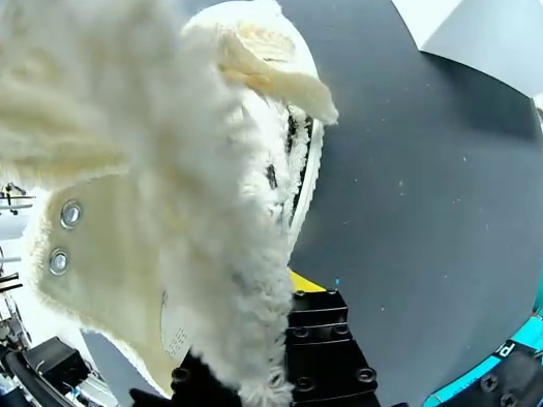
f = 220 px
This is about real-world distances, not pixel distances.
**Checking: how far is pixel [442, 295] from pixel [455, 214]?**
6.9 cm

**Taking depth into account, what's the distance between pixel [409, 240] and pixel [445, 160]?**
7.0 cm

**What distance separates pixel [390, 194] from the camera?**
12.9 cm

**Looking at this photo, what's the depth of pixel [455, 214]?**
12.7 cm

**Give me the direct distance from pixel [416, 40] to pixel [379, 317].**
23.8 cm

